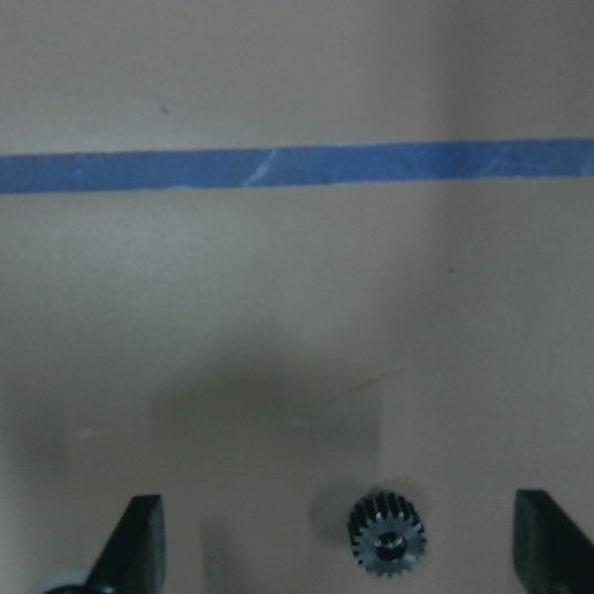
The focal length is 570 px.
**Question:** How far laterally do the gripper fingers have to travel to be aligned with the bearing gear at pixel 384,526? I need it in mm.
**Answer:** right by 15

